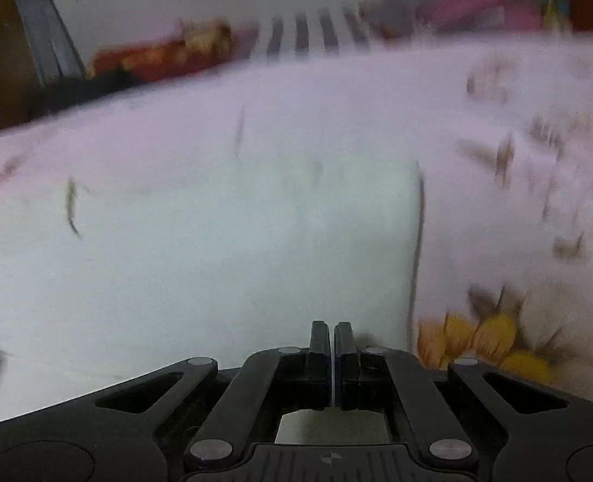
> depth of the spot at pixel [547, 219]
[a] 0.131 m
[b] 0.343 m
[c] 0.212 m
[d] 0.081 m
[c] 0.212 m
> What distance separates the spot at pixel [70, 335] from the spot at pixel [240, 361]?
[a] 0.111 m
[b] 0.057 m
[a] 0.111 m
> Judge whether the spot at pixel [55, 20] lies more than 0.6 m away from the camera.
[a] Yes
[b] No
[a] Yes
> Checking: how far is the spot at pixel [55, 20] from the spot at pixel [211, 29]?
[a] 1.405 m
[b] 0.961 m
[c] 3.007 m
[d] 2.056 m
[b] 0.961 m
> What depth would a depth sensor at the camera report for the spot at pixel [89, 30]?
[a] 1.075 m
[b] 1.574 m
[b] 1.574 m
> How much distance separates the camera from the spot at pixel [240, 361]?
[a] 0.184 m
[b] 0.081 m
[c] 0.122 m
[a] 0.184 m
